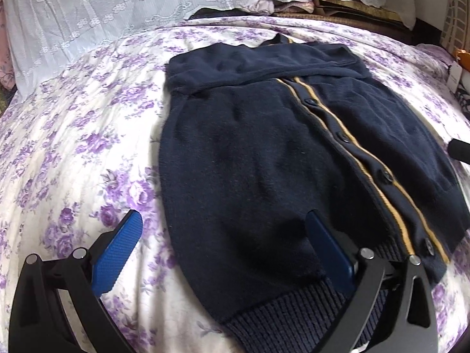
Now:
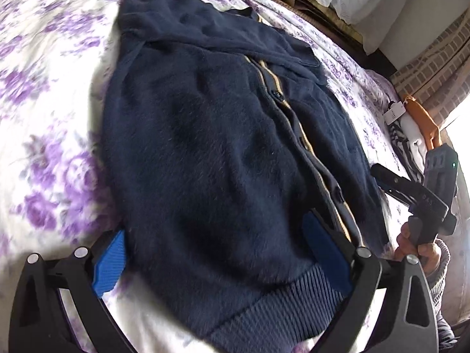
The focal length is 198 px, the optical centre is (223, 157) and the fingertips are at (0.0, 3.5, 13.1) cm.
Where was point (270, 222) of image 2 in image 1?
[302, 216]
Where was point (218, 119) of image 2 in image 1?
[249, 137]
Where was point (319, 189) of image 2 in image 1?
[357, 176]
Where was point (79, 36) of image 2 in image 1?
[137, 103]
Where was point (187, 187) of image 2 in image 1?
[225, 194]
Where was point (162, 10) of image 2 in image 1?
[198, 65]
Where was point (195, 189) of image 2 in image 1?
[231, 194]
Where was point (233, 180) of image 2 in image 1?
[262, 183]
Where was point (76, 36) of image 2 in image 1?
[135, 103]
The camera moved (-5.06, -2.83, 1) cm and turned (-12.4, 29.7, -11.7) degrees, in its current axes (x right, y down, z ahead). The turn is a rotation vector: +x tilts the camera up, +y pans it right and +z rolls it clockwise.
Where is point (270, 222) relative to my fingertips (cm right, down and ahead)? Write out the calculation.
Same point in image 1: (302, 216)
Lens distortion: small
With the camera's turn undone = (302, 216) rotated by (12.4, -29.7, 11.7) degrees = (187, 172)
Parallax in x = 187 - 270 = -83 px
Pixels from centre = 187 - 223 = -36 px
Depth = (focal length · move right - pixels from centre · move ahead) / parallax = (198 · (-5.06) - (-36) · 1) / (-83) = (-1001.88 - (-36)) / (-83) = -965.88 / (-83) = 11.6 cm
Right of the camera ≈ 2.9 cm
Down from the camera ≈ 4.1 cm
Offset = (right, down, depth) - fingertips = (2.9, 4.1, 11.6) - (0.0, 3.5, 13.1) = (2.9, 0.6, -1.5) cm
Between the fingers? maybe
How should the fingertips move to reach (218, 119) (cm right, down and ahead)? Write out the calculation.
Same point in image 1: (249, 137)
Lens distortion: small
With the camera's turn undone = (249, 137) rotated by (12.4, -29.7, 11.7) degrees = (150, 83)
Parallax in x = 150 - 218 = -68 px
Pixels from centre = 150 - 223 = -73 px
Depth = (focal length · move right - pixels from centre · move ahead) / parallax = (198 · (-5.06) - (-73) · 1) / (-68) = (-1001.88 - (-73)) / (-68) = -928.88 / (-68) = 13.7 cm
Right of the camera = (x - centre x) · depth / focal length = (218 - 223) · 13.7 / 198 = -0.3 cm
Down from the camera = (y - centre y) · depth / focal length = (119 - 157) · 13.7 / 198 = -2.6 cm
Offset = (right, down, depth) - fingertips = (-0.3, -2.6, 13.7) - (0.0, 3.5, 13.1) = (-0.3, -6.1, 0.6) cm
Between the fingers? no
